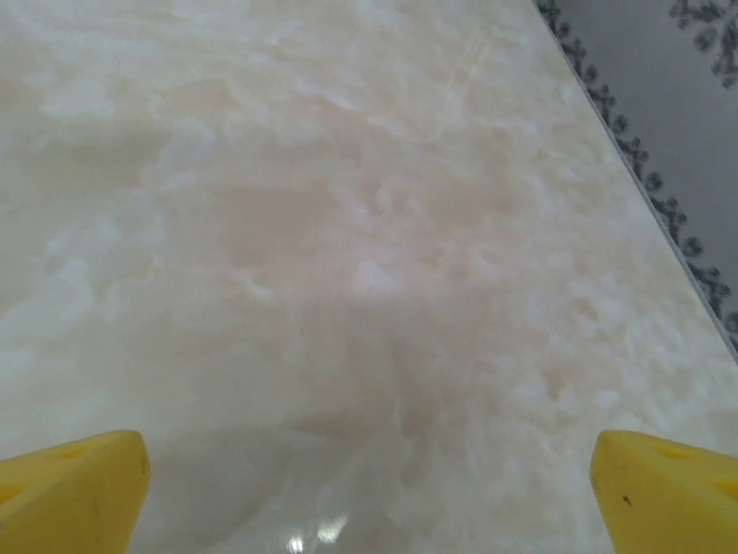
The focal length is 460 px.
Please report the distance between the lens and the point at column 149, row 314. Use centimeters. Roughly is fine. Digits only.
16

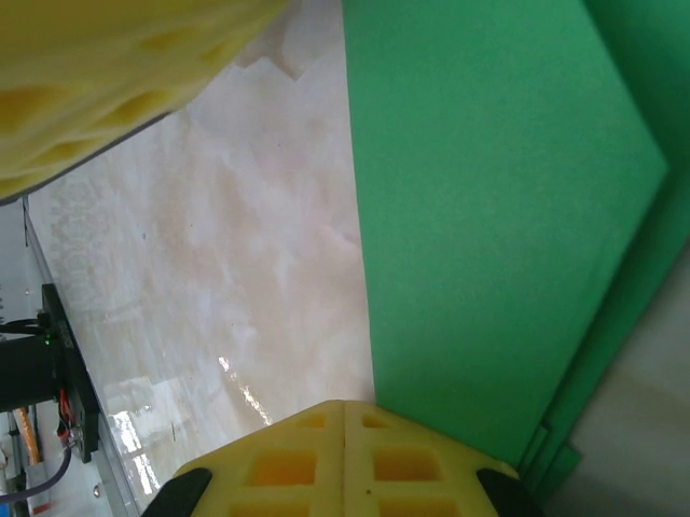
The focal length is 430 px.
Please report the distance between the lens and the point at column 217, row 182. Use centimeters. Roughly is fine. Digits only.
14

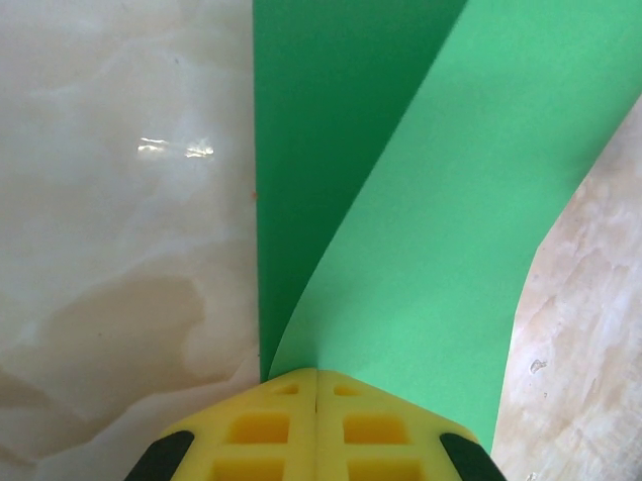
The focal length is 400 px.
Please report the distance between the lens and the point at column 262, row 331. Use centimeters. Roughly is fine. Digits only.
8

